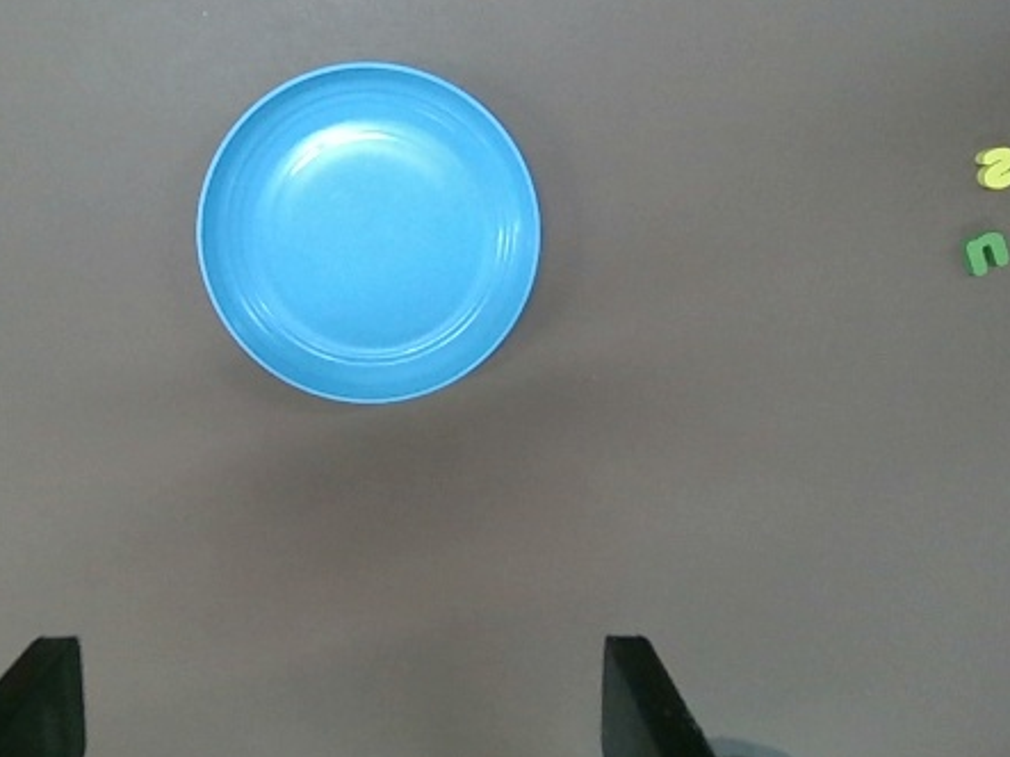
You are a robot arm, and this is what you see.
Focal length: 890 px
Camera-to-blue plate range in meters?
about 0.523 m
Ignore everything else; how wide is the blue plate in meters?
about 0.195 m
